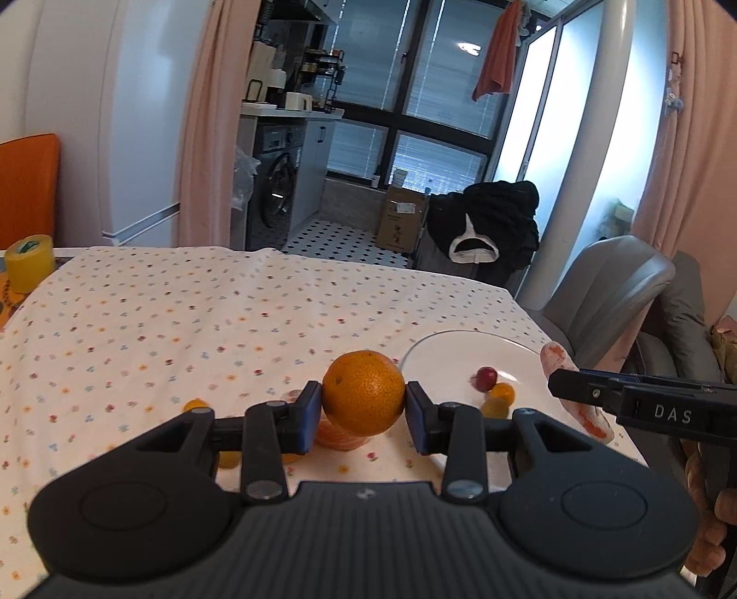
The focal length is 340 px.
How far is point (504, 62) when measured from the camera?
1484 millimetres

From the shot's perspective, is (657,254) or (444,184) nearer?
(657,254)

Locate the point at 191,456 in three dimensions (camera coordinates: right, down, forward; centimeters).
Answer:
(-4.0, 3.4, 6.6)

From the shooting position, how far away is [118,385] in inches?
8.96

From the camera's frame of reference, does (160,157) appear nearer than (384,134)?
Yes

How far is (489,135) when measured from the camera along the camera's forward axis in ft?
7.633

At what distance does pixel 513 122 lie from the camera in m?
1.999

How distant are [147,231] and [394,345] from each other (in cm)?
91.4

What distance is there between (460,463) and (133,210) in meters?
1.044

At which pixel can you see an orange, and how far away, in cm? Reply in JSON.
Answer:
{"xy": [363, 392], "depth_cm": 13.7}

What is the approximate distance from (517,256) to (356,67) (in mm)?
2189

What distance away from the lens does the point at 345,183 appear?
2.640 m

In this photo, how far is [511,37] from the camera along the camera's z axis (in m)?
1.426

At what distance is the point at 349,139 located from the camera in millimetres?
2581

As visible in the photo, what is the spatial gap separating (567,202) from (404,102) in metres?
1.803

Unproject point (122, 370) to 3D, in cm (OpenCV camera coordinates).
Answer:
(-21.3, 5.4, 24.2)

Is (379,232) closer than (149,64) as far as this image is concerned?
No

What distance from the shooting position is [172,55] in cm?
65.7
